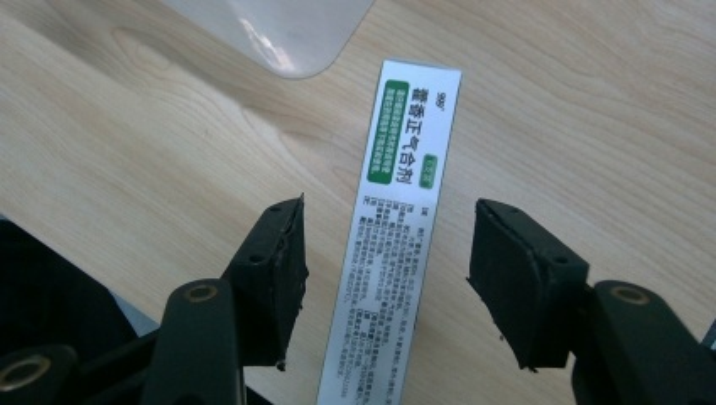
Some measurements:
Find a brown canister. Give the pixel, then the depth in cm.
This image doesn't seem to have a brown canister in it.

